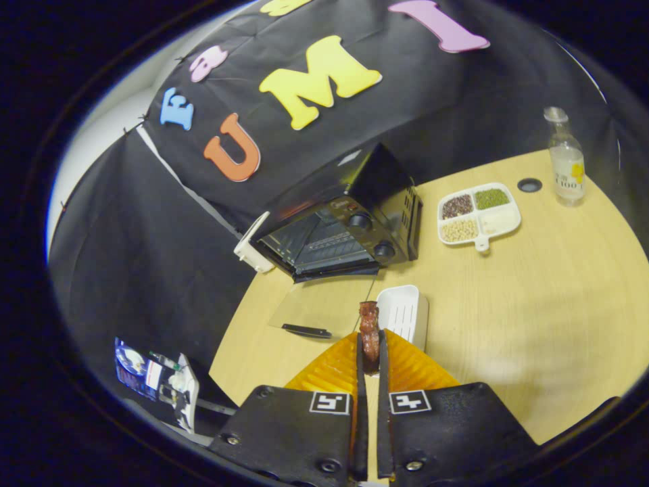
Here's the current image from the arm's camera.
### What's the camera depth reading for the white block at (247, 251)? In millimeters, please. Just the number.
775

### What's nearer the camera in this picture, the wooden table at (542, 304) or the black toaster oven at (346, 216)?
wooden table

### In this picture, how far from the camera is point (545, 191)? In millimeters, please. Just the number.
247

### What is the distance between the camera and the dark handle at (306, 331)? In millimeters, please. Just the number.
374

### depth from camera for the small white dish at (400, 313)
In millimeters, please. Just the number.
295

